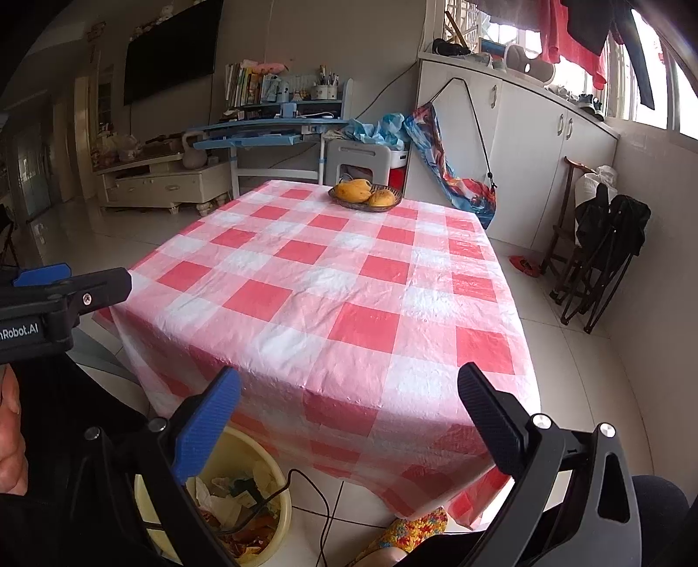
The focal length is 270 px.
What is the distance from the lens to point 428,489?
0.792 feet

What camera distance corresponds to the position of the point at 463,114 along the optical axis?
3.226 ft

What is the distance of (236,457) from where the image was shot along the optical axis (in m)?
0.35

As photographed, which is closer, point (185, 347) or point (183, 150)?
point (185, 347)

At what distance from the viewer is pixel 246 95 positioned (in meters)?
1.18

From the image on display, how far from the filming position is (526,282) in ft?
3.82

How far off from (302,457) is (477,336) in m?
0.27

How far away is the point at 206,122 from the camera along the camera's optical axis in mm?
1437

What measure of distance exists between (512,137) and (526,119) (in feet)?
0.45

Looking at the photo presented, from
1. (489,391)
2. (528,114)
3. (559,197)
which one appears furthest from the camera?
(559,197)

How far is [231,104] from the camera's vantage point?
3.878ft

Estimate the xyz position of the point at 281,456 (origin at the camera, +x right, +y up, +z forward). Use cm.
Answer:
(-9.9, -24.0, 33.1)

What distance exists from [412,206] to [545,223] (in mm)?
1179

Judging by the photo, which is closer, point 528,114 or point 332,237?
point 332,237

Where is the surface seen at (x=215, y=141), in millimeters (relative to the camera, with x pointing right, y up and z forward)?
(-637, 724, 1022)

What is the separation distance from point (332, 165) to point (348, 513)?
142.9 cm

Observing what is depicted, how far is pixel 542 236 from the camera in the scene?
121.6 centimetres

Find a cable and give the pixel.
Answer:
(285, 487)
